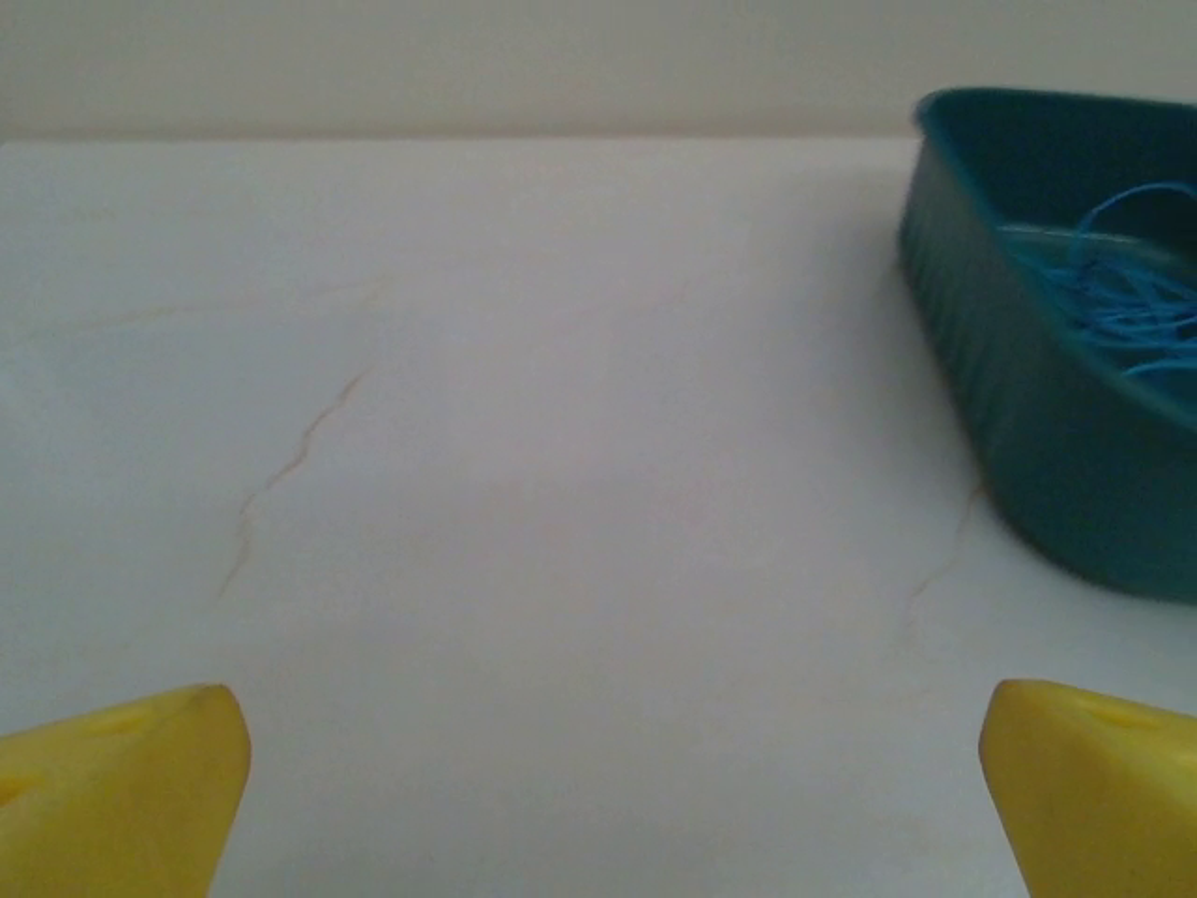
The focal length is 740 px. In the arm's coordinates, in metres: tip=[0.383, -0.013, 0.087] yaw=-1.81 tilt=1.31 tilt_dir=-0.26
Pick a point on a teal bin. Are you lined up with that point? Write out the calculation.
Teal bin: at (1087, 448)
Where the gripper would land if lowered vertically: below the picture
Error right in the picture ≈ 0.120 m
Error up in the picture ≈ 0.089 m
Picture right, in the arm's axes = (cos(yaw), sin(yaw)) = (cos(-1.81), sin(-1.81)) = (-0.237, -0.972)
Picture up, in the arm's axes = (-sin(yaw), cos(yaw)) = (0.972, -0.237)
Move = error right × picture right + error up × picture up = 0.120 × (-0.237, -0.972) + 0.089 × (0.972, -0.237) = (0.058, -0.138) m
Target = tip + move = (0.383, -0.013) + (0.058, -0.138) = (0.441, -0.151) m
Length of the move = √(0.058² + (-0.138)²) = 0.150 m
Lined up (within 0.02 m)? 0.150 ≥ 0.02, so no
